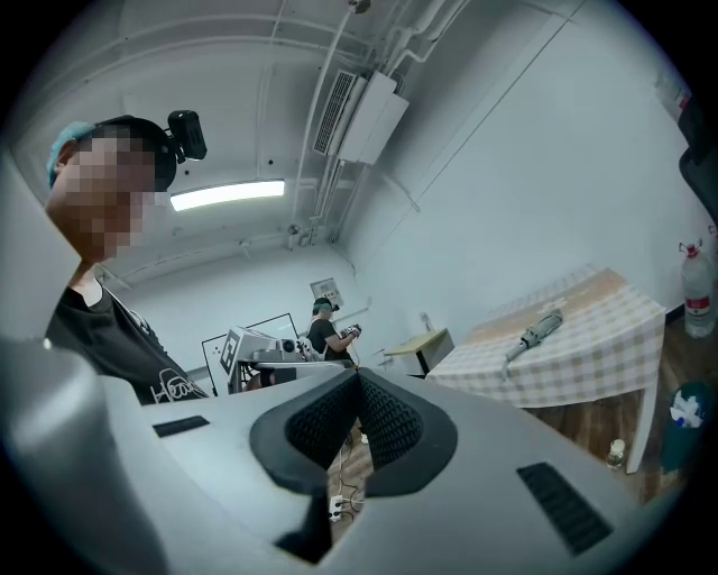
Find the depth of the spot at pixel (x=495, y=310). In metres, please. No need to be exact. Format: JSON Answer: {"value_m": 1.3}
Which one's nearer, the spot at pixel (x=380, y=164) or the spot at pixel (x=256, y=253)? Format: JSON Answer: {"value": "spot at pixel (x=380, y=164)"}
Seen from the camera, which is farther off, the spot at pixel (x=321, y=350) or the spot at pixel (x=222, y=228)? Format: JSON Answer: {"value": "spot at pixel (x=222, y=228)"}
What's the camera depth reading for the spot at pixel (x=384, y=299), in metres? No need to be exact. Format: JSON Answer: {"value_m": 2.8}
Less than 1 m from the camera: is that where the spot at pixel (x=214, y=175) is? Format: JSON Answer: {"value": false}
